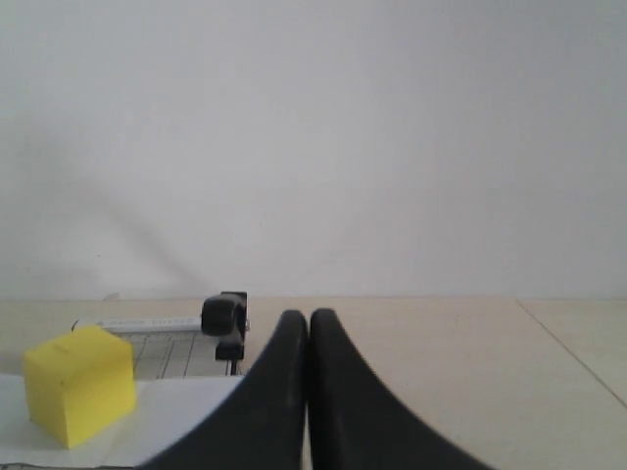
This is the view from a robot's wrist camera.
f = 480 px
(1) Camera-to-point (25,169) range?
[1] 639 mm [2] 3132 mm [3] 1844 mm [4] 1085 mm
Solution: 1
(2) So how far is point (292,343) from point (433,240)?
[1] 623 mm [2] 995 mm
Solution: 1
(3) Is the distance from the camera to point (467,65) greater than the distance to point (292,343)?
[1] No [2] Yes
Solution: 2
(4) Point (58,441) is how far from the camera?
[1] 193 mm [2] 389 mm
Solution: 2
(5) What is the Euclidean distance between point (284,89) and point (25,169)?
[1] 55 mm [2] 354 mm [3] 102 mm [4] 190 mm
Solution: 2
